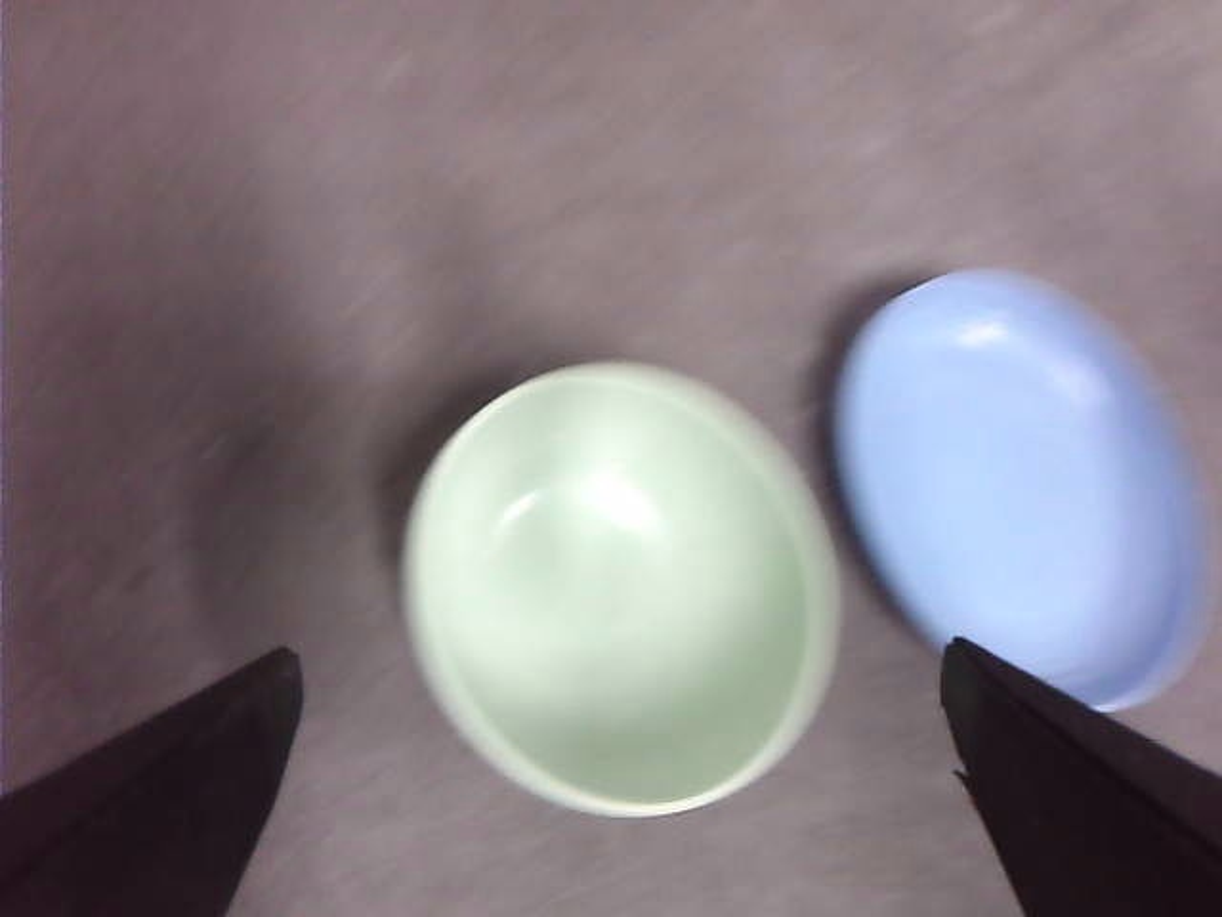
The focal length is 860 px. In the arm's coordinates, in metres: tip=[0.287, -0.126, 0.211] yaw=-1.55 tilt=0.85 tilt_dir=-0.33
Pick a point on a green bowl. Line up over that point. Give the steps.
Green bowl: at (621, 568)
Going straight down, the gripper lands at: (419, 773)
Offset right in the image ~ 0.066 m
Offset up in the image ~ 0.073 m
Image right, in the arm's axes = (cos(yaw), sin(yaw)) = (cos(-1.55), sin(-1.55)) = (0.021, -1.000)
Image up, in the arm's axes = (-sin(yaw), cos(yaw)) = (1.000, 0.021)
Move = offset right * image right + offset up * image up = 0.066 * (0.021, -1.000) + 0.073 * (1.000, 0.021) = (0.074, -0.064) m
Goal = tip + move = (0.287, -0.126) + (0.074, -0.064) = (0.361, -0.190) m
Distance to move = sqrt(0.074**2 + (-0.064)**2) = 0.098 m
Lined up before moving (within 0.02 m)? 0.098 >= 0.02, so no
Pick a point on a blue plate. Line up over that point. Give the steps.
Blue plate: at (1024, 495)
Going straight down, the gripper lands at: (419, 773)
Offset right in the image ~ 0.261 m
Offset up in the image ~ 0.128 m
Image right, in the arm's axes = (cos(yaw), sin(yaw)) = (cos(-1.55), sin(-1.55)) = (0.021, -1.000)
Image up, in the arm's axes = (-sin(yaw), cos(yaw)) = (1.000, 0.021)
Move = offset right * image right + offset up * image up = 0.261 * (0.021, -1.000) + 0.128 * (1.000, 0.021) = (0.133, -0.258) m
Goal = tip + move = (0.287, -0.126) + (0.133, -0.258) = (0.420, -0.384) m
Distance to move = sqrt(0.133**2 + (-0.258)**2) = 0.290 m
Lined up before moving (within 0.02 m)? 0.290 >= 0.02, so no
